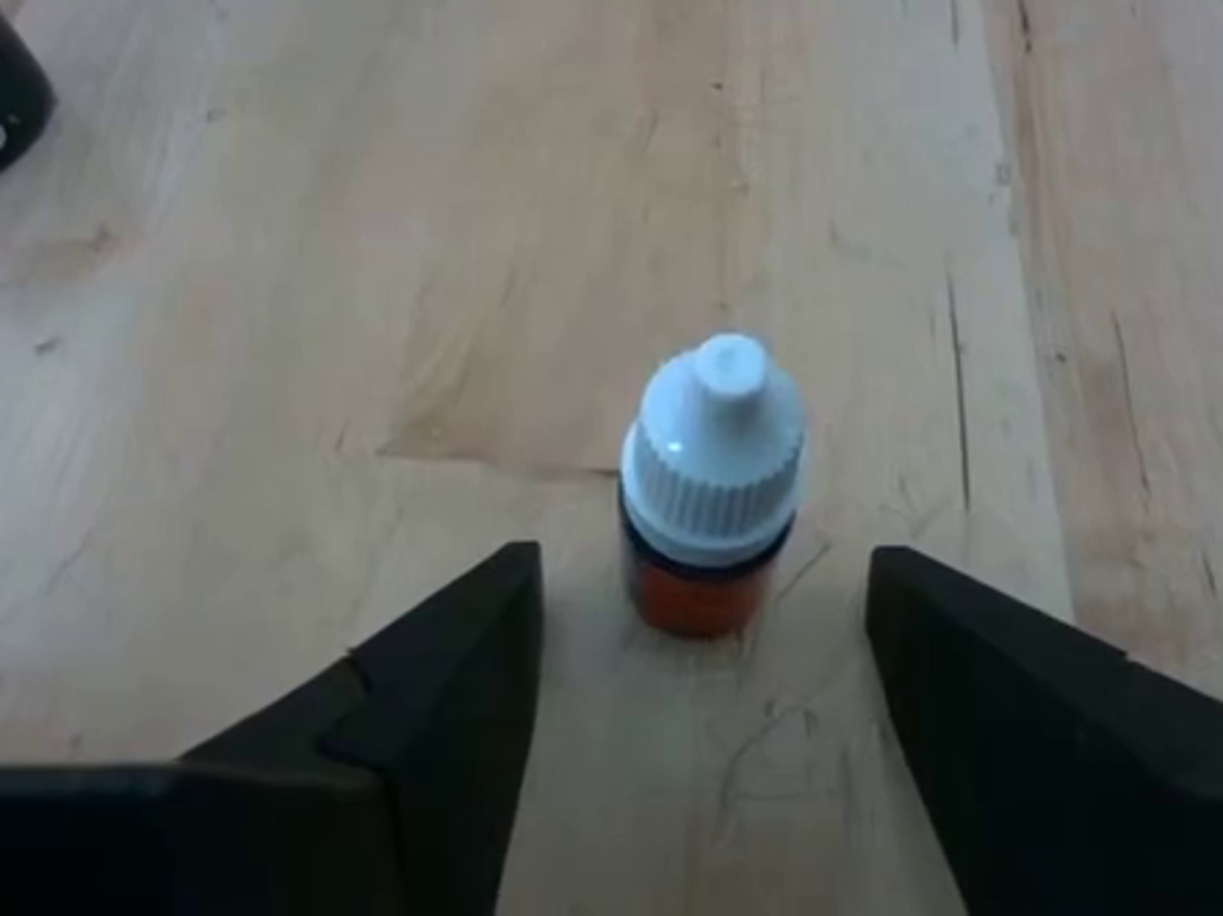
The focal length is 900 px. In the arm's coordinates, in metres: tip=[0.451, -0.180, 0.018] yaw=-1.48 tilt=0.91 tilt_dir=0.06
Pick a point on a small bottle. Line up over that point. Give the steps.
Small bottle: at (709, 485)
Spot straight below the gripper: (710, 582)
Offset right in the image: about -0.005 m
Offset up in the image: about -0.006 m (measured in the arm's xy plane; from this camera angle, the point appears above the landing spot)
Image right, in the arm's axes = (cos(yaw), sin(yaw)) = (cos(-1.48), sin(-1.48)) = (0.091, -0.996)
Image up, in the arm's axes = (-sin(yaw), cos(yaw)) = (0.996, 0.091)
Move = offset right * image right + offset up * image up = -0.005 * (0.091, -0.996) + (-0.006) * (0.996, 0.091) = (-0.006, 0.004) m
New position = tip + move = (0.451, -0.180) + (-0.006, 0.004) = (0.445, -0.176) m
Length of the move = sqrt((-0.006)^2 + 0.004^2) = 0.007 m
Lined up before moving (within 0.02 m)? 0.007 < 0.02, so yes
